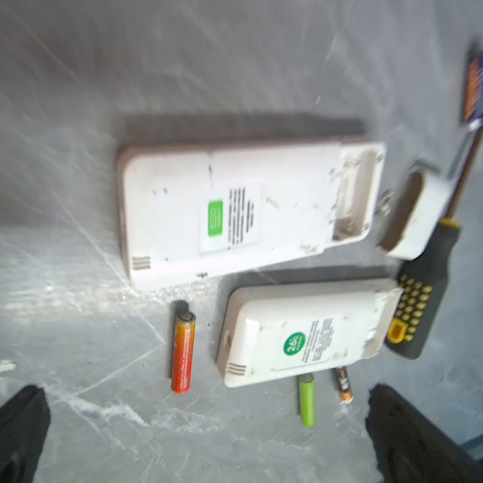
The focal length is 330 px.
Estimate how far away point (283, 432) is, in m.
0.247
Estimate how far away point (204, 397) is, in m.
0.201
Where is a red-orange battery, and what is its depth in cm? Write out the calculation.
Pixel: (186, 318)
Edges: (180, 393), (185, 311)
Apparent span = √((185 - 180)² + (393 - 311)²) = 82 px
Real span ≈ 4.6 cm
Distance = focal length · real span / apparent span = 330 · 4.6 / 82 = 18.5 cm
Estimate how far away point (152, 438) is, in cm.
19.5
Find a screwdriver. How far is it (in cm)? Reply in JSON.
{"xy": [425, 274], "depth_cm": 22.9}
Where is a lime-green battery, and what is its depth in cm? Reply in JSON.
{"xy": [305, 384], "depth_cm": 22.9}
